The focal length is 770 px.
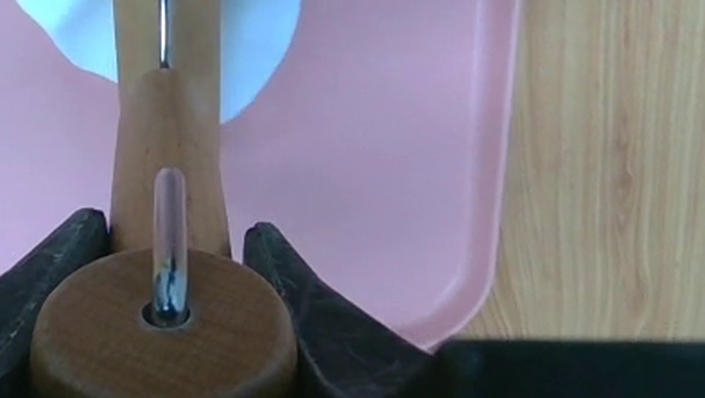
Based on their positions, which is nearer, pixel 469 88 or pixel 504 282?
pixel 469 88

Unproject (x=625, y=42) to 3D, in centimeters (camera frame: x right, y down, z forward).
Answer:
(9.8, -5.8, 30.2)

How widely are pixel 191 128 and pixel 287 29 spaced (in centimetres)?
10.7

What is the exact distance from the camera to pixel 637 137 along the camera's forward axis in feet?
1.07

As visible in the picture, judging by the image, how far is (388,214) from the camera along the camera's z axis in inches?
12.05

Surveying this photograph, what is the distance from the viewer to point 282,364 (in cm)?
8.4

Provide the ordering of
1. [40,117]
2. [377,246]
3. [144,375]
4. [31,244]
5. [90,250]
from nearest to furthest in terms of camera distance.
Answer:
[144,375]
[90,250]
[40,117]
[31,244]
[377,246]

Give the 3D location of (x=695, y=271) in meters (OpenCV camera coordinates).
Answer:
(0.146, 0.030, 0.372)

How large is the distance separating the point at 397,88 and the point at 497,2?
45 millimetres

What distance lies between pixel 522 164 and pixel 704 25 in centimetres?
8.2

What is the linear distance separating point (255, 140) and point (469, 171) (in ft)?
0.28

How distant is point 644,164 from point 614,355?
0.31 meters

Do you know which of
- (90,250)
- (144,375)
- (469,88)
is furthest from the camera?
(469,88)

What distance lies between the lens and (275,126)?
0.27 m

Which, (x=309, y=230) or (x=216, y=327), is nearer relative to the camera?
(x=216, y=327)

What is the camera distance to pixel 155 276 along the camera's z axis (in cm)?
9.3

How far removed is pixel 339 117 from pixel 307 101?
0.01m

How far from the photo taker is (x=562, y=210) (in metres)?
0.33

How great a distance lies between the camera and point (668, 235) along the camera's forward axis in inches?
14.05

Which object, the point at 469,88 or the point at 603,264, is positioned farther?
the point at 603,264

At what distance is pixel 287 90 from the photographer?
26.7 cm

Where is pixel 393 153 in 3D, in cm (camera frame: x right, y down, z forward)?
(1.4, -1.7, 29.3)

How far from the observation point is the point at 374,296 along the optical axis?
0.32 meters
